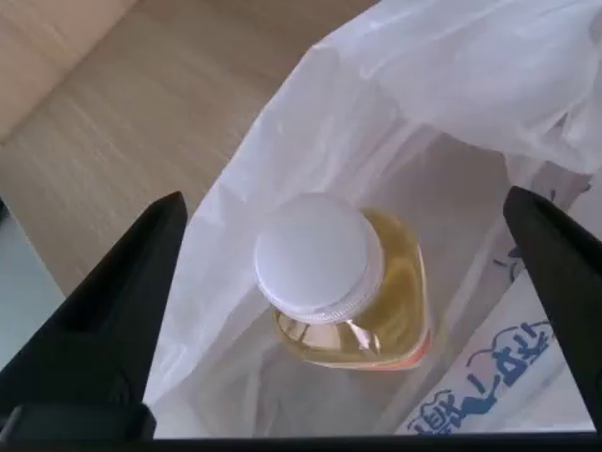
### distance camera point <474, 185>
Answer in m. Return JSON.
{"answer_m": 0.28}

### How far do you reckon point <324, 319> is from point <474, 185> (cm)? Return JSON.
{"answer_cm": 20}

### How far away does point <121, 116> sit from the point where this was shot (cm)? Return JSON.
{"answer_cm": 44}

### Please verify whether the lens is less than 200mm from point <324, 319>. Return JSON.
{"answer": true}

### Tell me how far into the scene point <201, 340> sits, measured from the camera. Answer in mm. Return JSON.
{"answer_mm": 204}

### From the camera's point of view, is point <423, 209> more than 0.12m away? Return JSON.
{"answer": true}

